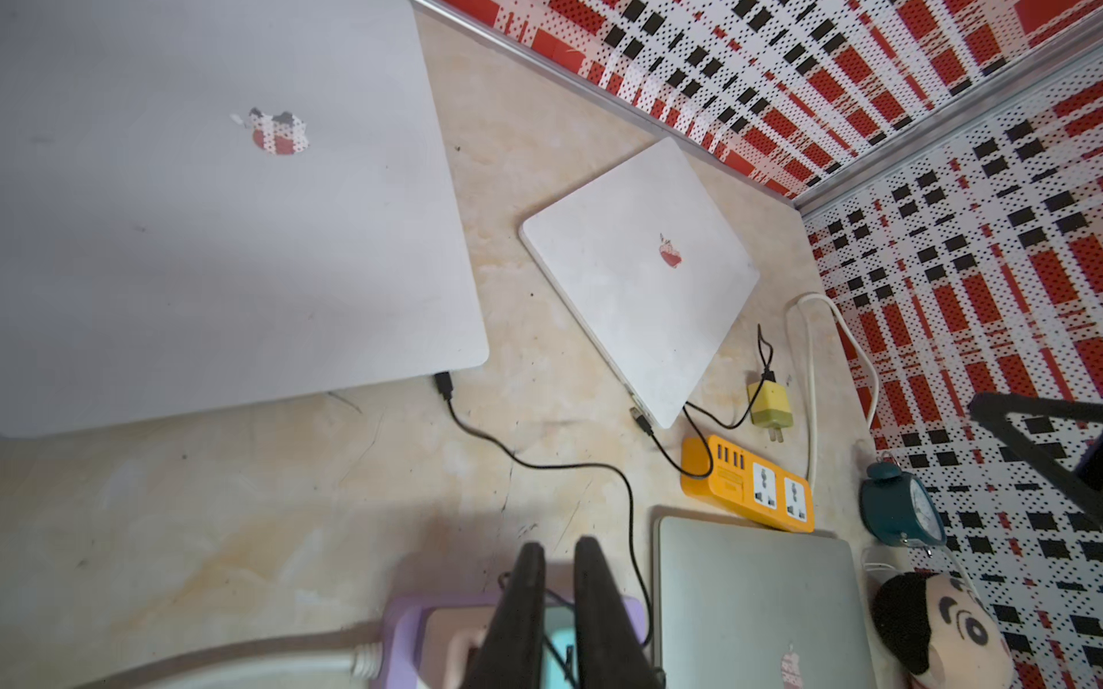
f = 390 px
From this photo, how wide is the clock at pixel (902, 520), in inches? I'd put it at 3.3 inches.
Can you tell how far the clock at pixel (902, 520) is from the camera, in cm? Its depth is about 46.8 centimeters.
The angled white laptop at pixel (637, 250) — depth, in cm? That's 39.6 centimeters.
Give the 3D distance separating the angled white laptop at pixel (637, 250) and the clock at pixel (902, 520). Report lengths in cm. 45.0 centimeters
